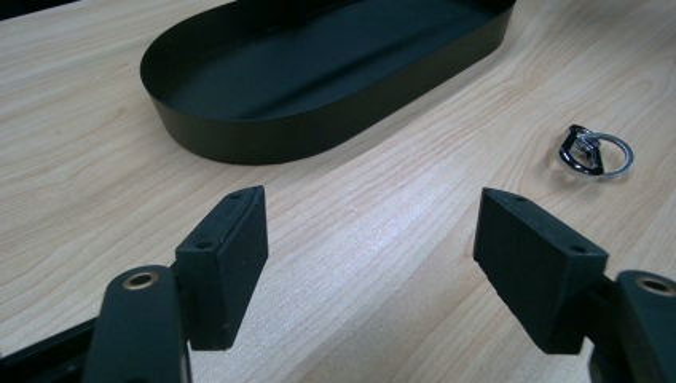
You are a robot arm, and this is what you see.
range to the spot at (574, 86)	23.2 cm
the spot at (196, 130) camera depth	18.1 cm
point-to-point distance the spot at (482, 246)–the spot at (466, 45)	18.1 cm
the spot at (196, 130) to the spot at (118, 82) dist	12.8 cm
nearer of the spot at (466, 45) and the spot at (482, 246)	the spot at (482, 246)
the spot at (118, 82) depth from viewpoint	25.7 cm
